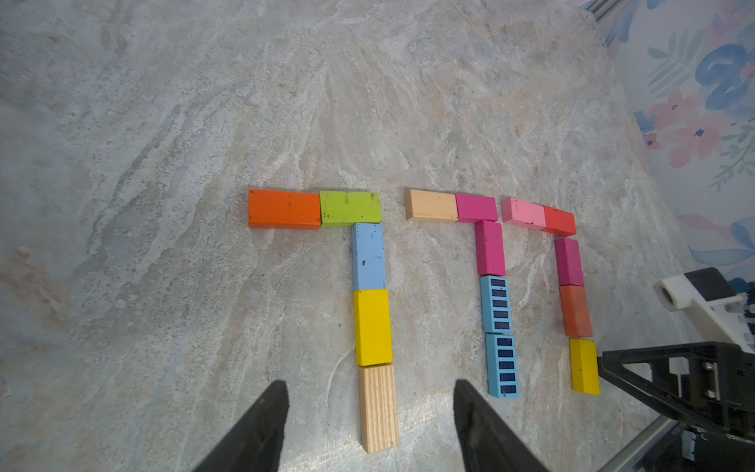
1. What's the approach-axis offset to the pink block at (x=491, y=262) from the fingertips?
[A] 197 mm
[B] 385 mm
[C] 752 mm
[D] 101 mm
[A] 197 mm
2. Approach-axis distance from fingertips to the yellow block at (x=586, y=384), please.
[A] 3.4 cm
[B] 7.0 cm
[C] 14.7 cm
[C] 14.7 cm
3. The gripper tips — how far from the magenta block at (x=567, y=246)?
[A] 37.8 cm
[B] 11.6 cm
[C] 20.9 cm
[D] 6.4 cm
[A] 37.8 cm
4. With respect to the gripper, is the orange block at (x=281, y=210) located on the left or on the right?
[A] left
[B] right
[A] left
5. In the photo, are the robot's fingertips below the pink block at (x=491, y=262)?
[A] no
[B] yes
[B] yes
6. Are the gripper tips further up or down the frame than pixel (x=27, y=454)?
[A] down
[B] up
[B] up
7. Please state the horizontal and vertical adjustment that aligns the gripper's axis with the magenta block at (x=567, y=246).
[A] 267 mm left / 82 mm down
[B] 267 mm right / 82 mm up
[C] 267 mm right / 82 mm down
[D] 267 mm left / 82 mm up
[C] 267 mm right / 82 mm down
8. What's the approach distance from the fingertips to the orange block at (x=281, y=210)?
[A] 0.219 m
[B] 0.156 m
[B] 0.156 m
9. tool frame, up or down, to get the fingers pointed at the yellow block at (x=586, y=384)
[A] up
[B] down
[B] down
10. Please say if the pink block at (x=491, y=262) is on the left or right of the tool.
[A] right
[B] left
[A] right
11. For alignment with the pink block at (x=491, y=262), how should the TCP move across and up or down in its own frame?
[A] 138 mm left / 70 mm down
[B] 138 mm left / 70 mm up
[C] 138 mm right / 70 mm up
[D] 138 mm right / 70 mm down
[D] 138 mm right / 70 mm down
